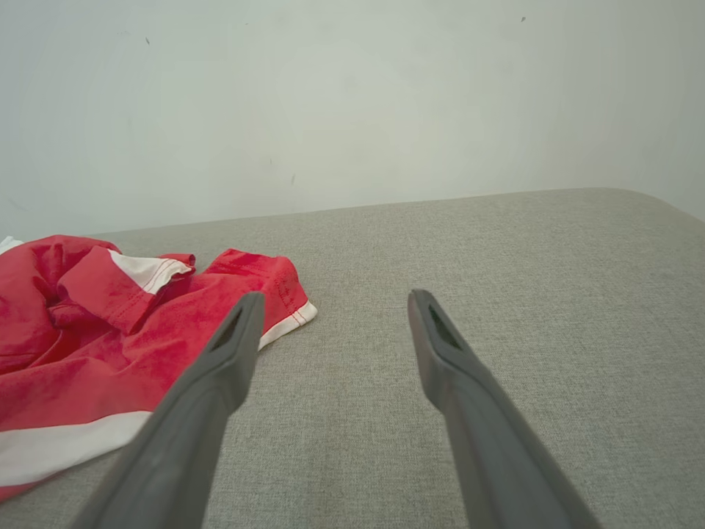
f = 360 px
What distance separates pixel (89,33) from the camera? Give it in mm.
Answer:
Roughly 579 mm from the viewpoint.
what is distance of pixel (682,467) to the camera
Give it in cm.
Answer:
Maybe 15.5 cm.
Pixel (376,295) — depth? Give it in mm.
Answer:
It's 287 mm away.
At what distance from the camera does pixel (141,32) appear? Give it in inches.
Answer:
It's 22.6 in away.
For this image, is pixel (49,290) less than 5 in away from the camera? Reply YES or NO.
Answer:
NO
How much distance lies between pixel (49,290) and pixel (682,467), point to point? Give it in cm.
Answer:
Around 41.3 cm.
